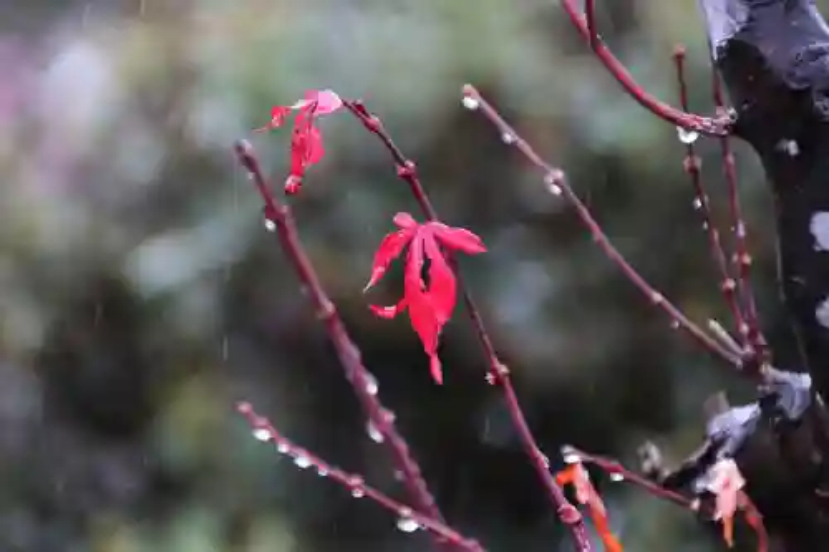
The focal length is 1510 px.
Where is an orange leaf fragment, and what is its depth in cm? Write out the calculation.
Pixel: (591, 503)
Endpoints: (569, 464), (619, 551)
Span in pixels = √((619 - 569)² + (551 - 464)²) = 100 px
Real span ≈ 3.0 cm
Distance = focal length · real span / span in pixels = 1510 · 3.0 / 100 = 45.3 cm
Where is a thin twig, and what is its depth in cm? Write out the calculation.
Pixel: (339, 337)
Endpoints: (239, 141), (435, 519)
Span in pixels = √((435 - 239)² + (519 - 141)²) = 426 px
Real span ≈ 13.3 cm
Distance = focal length · real span / span in pixels = 1510 · 13.3 / 426 = 47.1 cm
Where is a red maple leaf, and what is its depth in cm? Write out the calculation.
Pixel: (415, 287)
Endpoints: (423, 222), (436, 382)
Span in pixels = √((436 - 423)² + (382 - 222)²) = 161 px
Real span ≈ 4.5 cm
Distance = focal length · real span / span in pixels = 1510 · 4.5 / 161 = 42.2 cm
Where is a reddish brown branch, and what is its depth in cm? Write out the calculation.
Pixel: (481, 334)
Endpoints: (358, 101), (584, 549)
Span in pixels = √((584 - 358)² + (549 - 101)²) = 502 px
Real span ≈ 14.0 cm
Distance = focal length · real span / span in pixels = 1510 · 14.0 / 502 = 42.1 cm
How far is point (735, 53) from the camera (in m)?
0.41
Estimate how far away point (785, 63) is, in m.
0.41
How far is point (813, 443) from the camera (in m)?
0.46
